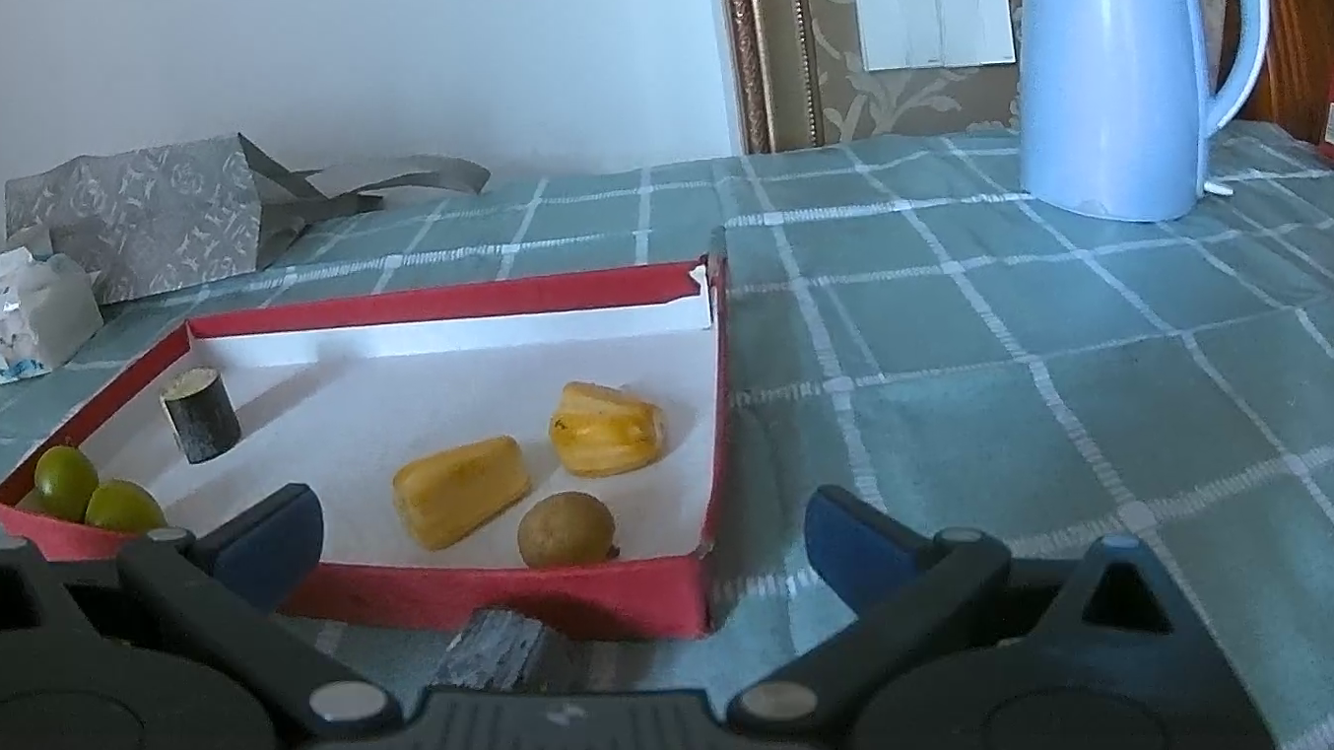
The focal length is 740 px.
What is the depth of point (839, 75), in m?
0.671
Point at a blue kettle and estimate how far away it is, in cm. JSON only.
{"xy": [1118, 111], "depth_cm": 36.7}
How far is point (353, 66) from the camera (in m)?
0.807
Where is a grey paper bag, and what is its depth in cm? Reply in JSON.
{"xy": [161, 218], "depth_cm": 56.2}
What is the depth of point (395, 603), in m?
0.206
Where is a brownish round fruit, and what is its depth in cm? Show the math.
Location: (566, 529)
Endpoints: (518, 533), (614, 524)
Size in pixels = √((614 - 518)² + (533 - 524)²) = 96 px
True size ≈ 3.0 cm
Distance from the camera = focal length × true size / size in pixels = 740 × 3.0 / 96 = 23.1 cm
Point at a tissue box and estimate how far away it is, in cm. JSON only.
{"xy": [30, 320], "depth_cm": 45.8}
